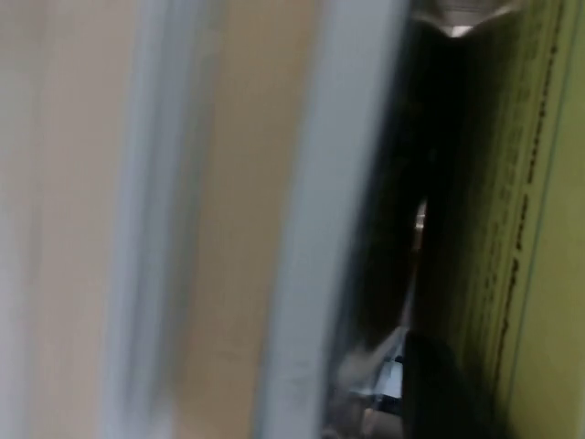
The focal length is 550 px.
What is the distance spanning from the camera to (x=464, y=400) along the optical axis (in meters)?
0.082
